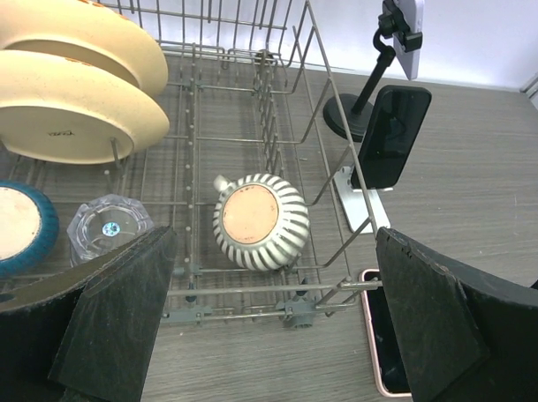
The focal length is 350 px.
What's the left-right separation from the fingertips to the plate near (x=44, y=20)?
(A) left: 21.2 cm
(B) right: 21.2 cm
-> A
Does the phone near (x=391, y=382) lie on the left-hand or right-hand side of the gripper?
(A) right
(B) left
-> A
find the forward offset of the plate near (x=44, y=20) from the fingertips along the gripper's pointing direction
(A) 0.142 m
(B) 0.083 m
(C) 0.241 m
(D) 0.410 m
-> C
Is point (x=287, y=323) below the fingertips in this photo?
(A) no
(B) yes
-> B
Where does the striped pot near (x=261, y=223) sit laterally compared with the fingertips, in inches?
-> left: 0.6 in
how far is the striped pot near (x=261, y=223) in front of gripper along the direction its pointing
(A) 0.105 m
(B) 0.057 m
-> A
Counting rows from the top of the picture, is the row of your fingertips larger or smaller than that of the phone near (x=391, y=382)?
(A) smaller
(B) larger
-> A
